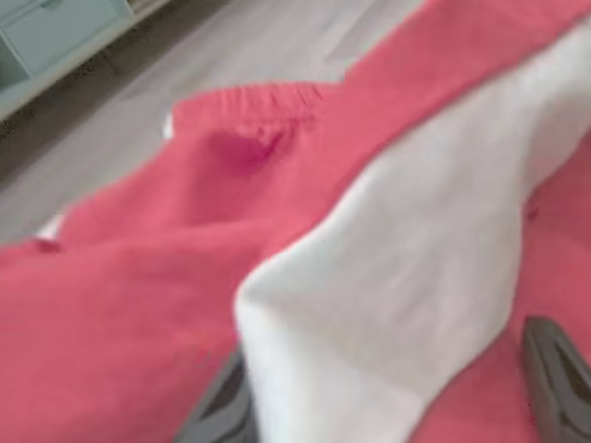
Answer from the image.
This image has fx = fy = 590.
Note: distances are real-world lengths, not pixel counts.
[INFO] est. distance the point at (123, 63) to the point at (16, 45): 64cm.
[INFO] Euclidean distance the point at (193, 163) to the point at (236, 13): 230cm.
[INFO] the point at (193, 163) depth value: 16cm.
